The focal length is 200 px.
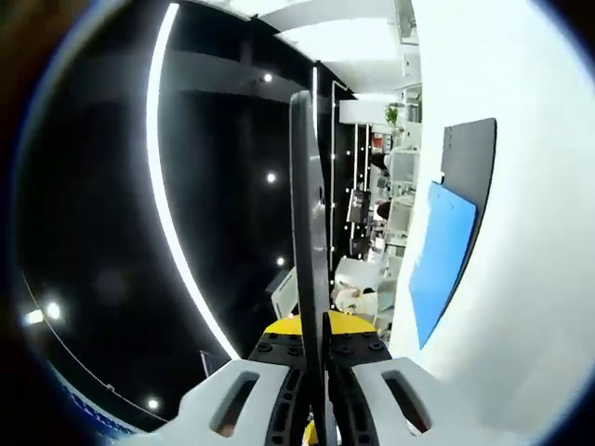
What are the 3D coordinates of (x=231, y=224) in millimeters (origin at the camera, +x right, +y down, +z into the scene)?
(-1253, -21, 2639)

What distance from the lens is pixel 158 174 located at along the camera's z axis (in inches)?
45.80

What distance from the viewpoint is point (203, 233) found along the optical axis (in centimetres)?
220.0

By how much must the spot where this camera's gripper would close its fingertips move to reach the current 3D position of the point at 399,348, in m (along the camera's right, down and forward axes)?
(0.264, 0.364, 0.409)

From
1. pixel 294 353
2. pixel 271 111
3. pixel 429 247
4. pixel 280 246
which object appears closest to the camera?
pixel 294 353

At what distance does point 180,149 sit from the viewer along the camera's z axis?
5.558 feet

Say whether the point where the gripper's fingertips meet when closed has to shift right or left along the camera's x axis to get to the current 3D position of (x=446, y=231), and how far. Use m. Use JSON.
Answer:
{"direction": "right", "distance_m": 0.230}

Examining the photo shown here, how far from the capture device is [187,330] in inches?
74.45

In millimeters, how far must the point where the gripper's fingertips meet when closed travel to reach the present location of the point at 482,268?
201

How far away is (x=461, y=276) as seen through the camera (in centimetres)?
23.8

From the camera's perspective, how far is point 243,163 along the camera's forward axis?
267.2cm

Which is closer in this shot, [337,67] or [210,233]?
[210,233]

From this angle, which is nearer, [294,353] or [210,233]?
[294,353]

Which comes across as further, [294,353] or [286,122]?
[286,122]

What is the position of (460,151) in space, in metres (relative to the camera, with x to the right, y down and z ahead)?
(0.260, -0.136, 0.274)

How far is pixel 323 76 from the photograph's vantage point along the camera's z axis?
4258mm

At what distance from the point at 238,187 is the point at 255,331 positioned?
2668 mm

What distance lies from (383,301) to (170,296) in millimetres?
2797

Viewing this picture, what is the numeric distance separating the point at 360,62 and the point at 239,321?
6.07 m

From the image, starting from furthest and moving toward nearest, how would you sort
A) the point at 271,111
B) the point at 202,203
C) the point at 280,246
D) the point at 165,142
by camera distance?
the point at 280,246 → the point at 271,111 → the point at 202,203 → the point at 165,142

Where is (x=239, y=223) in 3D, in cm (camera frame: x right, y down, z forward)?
(-118.0, -3.6, 278.7)

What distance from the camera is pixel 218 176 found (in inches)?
90.36

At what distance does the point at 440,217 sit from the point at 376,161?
2.86 meters

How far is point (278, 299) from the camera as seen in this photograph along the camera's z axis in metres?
3.46

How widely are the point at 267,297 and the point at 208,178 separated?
241.0 centimetres

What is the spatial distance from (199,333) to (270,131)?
11.065 feet

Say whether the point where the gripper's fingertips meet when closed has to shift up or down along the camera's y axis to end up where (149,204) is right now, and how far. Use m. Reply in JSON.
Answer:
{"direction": "up", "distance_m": 0.268}
